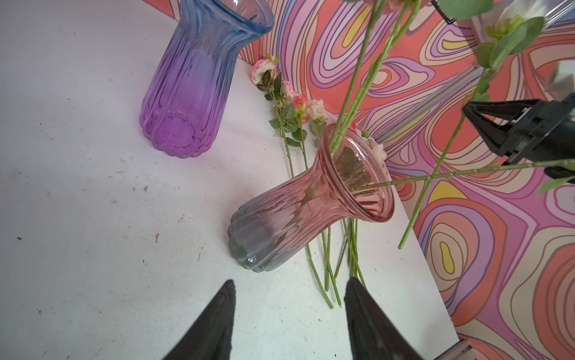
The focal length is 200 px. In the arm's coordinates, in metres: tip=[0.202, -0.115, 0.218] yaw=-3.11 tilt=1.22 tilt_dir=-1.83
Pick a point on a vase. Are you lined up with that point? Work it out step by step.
Vase: pixel (282, 219)
Spot straight below the gripper: (174, 323)
Offset right in the picture ~ 0.062 m
Offset up in the picture ~ 0.089 m
Picture right, in the arm's axes = (cos(yaw), sin(yaw)) = (cos(-3.11), sin(-3.11)) = (-1.000, -0.032)
Picture up, in the arm's axes = (-sin(yaw), cos(yaw)) = (0.032, -1.000)
Move = offset right * picture right + offset up * picture up = 0.062 * (-1.000, -0.032) + 0.089 * (0.032, -1.000) = (-0.059, -0.091) m
New position = tip + move = (0.202, -0.115) + (-0.059, -0.091) = (0.143, -0.206) m
Distance to move = sqrt((-0.059)**2 + (-0.091)**2) = 0.108 m
Lined up (within 0.02 m)? 0.108 >= 0.02, so no
